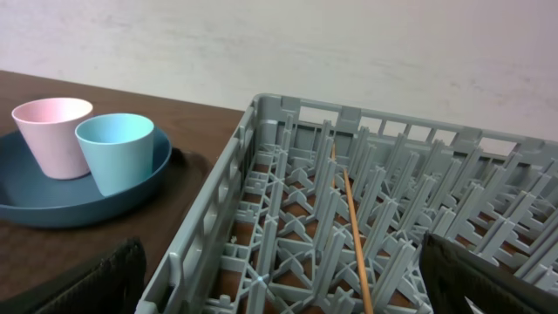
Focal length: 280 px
Suppose the grey rack at (452, 190) gets nudged to the left in the picture; would it end up more centred?
(a) yes (b) no
(a) yes

If one sentence says the light blue cup is not left of centre and another says the light blue cup is not right of centre, which sentence is correct, the second or the first?
(a) the second (b) the first
(a) the second

